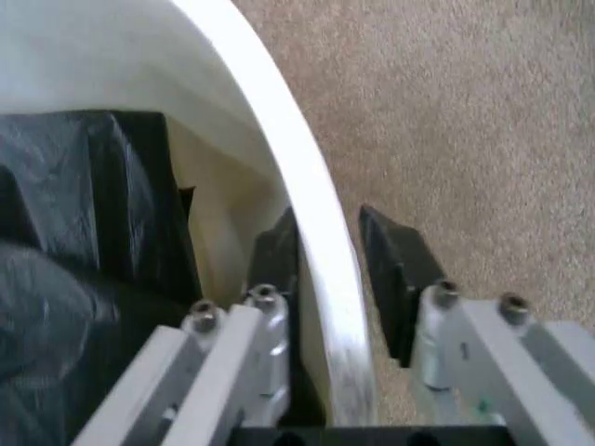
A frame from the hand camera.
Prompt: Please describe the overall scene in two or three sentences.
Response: The view looks down past a two-fingered gripper positioned around the rim of a pale, curved container. Black plastic material lies inside the container on the left. A textured, brownish carpet fills the right side of the view.

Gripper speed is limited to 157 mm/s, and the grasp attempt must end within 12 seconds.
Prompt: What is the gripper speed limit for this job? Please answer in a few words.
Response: 157 mm/s.

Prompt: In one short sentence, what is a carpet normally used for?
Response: A carpet is normally used to cover a floor and make it softer and warmer underfoot.

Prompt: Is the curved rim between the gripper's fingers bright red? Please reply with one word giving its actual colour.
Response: White.

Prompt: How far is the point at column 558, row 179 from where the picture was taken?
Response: Roughly 279 mm.

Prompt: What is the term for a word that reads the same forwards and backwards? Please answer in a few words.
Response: A palindrome.

